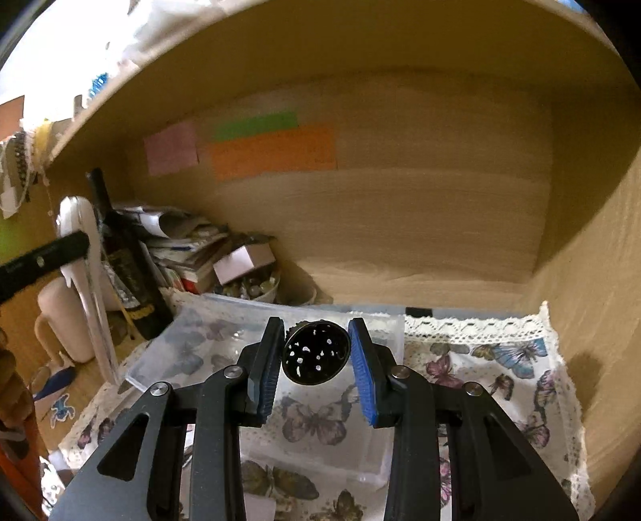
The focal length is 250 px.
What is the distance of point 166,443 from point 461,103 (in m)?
0.37

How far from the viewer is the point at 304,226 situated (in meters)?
0.37

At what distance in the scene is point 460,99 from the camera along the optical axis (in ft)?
0.69

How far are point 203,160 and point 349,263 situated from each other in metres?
0.29

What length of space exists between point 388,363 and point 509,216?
31.3 centimetres

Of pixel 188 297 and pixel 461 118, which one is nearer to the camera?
pixel 461 118

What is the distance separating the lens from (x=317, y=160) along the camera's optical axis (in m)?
0.31

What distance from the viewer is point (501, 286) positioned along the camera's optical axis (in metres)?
0.31

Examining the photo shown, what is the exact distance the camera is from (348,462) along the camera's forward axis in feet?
0.56

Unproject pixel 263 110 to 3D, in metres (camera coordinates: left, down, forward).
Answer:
(0.070, -0.216, 0.291)

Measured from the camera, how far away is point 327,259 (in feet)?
1.26

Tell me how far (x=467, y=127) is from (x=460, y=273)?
0.21 meters

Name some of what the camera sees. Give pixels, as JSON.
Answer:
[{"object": "clear plastic box", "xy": [224, 341]}, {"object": "wooden side wall", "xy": [593, 281]}]

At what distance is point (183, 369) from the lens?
277 mm

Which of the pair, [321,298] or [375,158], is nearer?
[375,158]

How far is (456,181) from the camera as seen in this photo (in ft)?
0.87

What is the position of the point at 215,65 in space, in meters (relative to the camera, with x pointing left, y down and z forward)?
(0.096, -0.194, 0.167)

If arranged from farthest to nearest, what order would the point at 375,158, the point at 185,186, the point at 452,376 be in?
1. the point at 185,186
2. the point at 375,158
3. the point at 452,376
